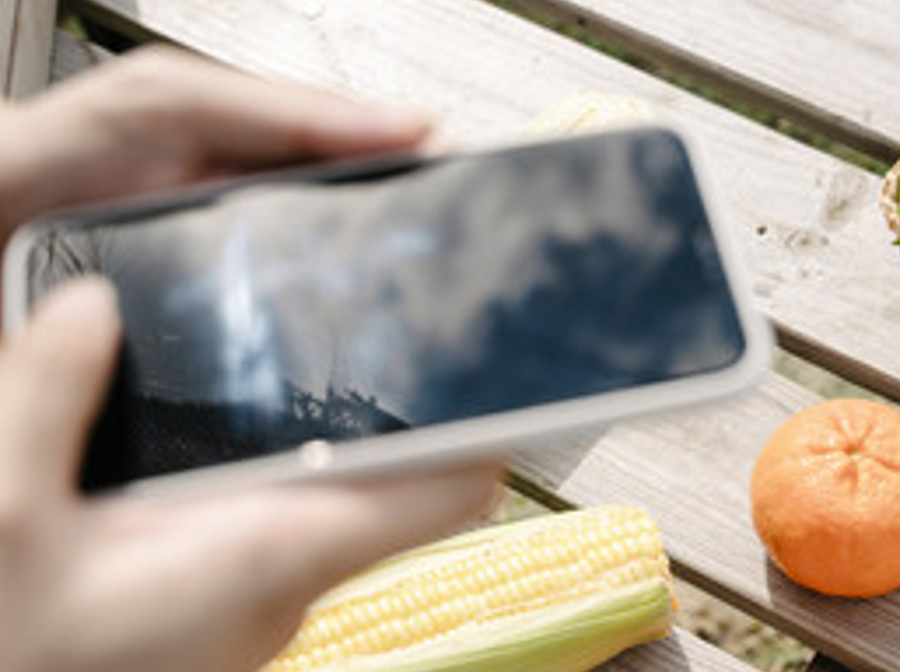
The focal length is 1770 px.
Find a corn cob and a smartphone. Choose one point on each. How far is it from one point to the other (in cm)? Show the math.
Corn cob: at (439, 645), depth ≈ 54.8 cm
Smartphone: at (404, 309), depth ≈ 39.8 cm
Offset across the image ≈ 9.7 cm
Depth offset = 54.8 - 39.8 = 15.0 cm
Straight-line distance = sqrt(offset across the image^2 + depth offset^2) = sqrt(9.7^2 + 15.0^2) = 17.9 cm
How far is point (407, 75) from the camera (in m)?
0.679
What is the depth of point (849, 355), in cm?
63.5
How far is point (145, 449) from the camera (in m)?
0.378
